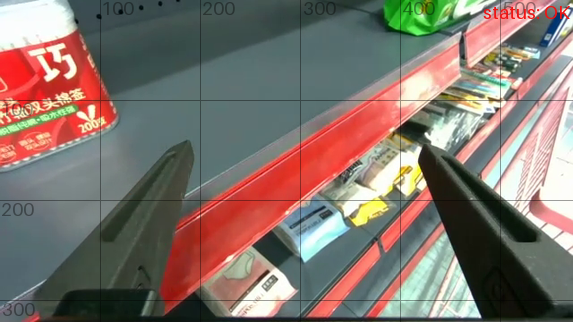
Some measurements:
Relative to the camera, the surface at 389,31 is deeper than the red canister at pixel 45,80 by 17.1 cm.
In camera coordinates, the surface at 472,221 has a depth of 9.1 cm.
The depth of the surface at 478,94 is 93.0 cm.
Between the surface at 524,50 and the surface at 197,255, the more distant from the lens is the surface at 524,50.
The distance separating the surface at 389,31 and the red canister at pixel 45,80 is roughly 32.8 cm.
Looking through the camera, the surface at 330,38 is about 32.4 cm away.
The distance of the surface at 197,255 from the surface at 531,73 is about 140.4 cm.
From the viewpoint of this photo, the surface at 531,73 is 109.3 cm away.
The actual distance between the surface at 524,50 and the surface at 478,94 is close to 52.8 cm.
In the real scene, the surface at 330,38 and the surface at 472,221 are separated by 28.2 cm, point to point.
